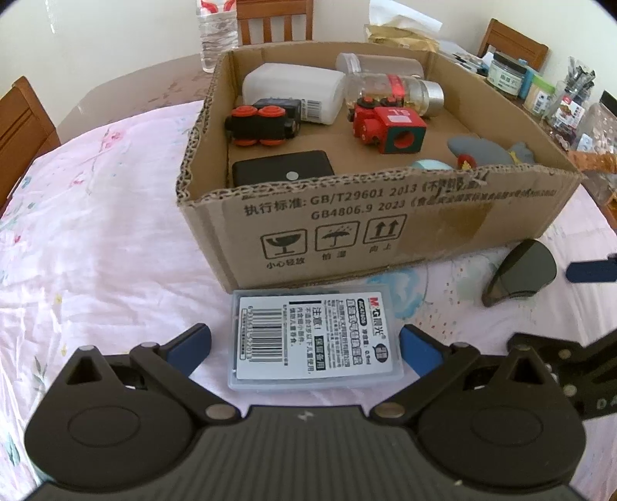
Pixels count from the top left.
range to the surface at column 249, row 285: 15.4 cm
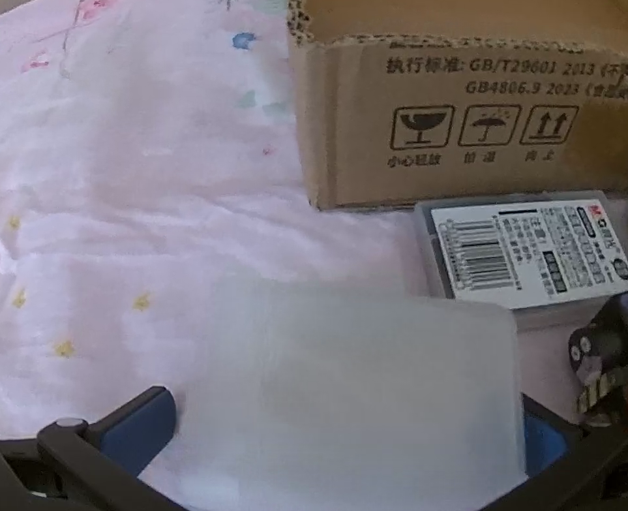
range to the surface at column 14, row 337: 15.9 cm
